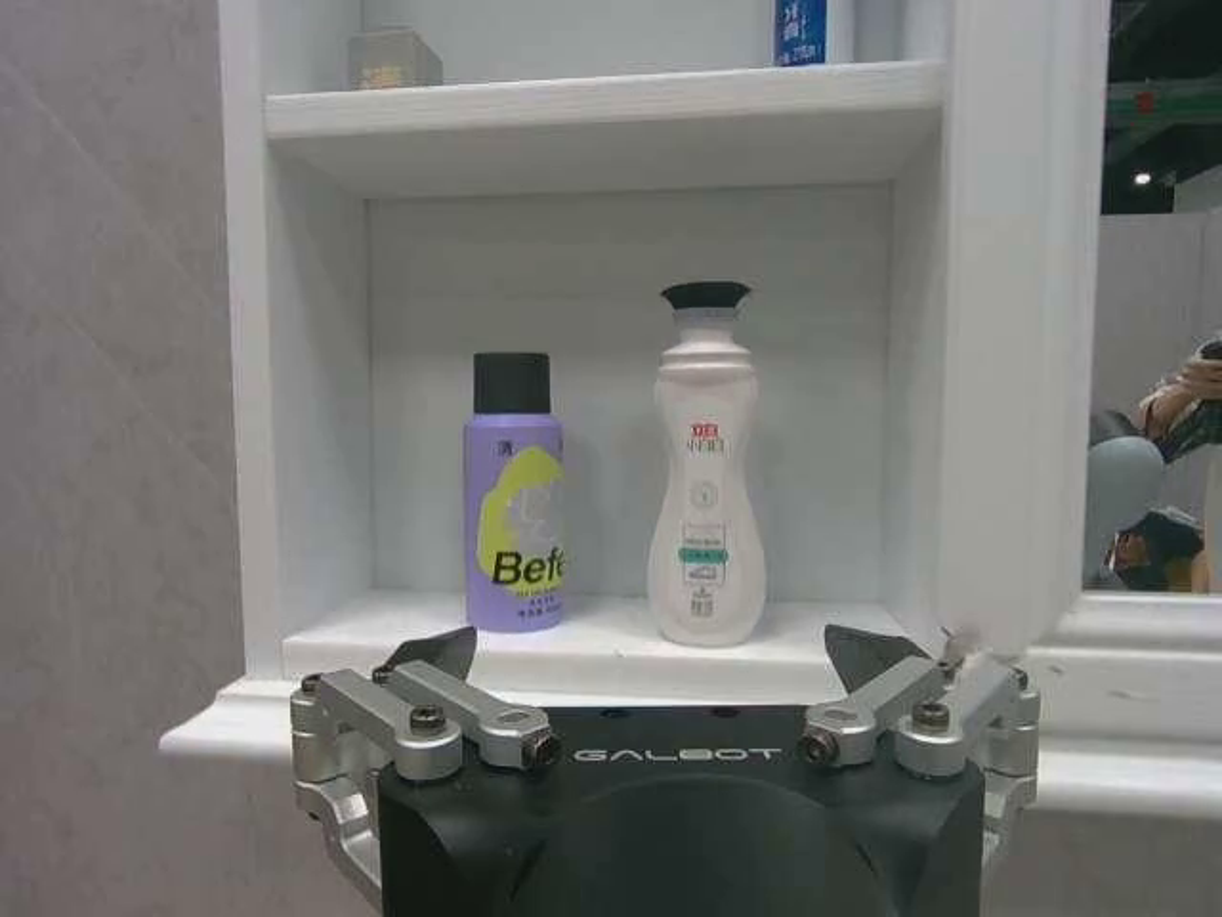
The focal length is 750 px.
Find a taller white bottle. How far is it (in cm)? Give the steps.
Position in the image: (707, 488)
Endpoints: (707, 281), (707, 646)
Apparent size = 646 - 281 = 365 px
Real size ≈ 14.6 cm
Distance = focal length * real size / apparent size = 750 * 14.6 / 365 = 30.0 cm
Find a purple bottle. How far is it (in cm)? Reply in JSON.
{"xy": [514, 507], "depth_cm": 32.3}
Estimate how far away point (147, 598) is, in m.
0.431
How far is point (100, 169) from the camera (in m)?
0.416
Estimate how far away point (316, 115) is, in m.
0.299
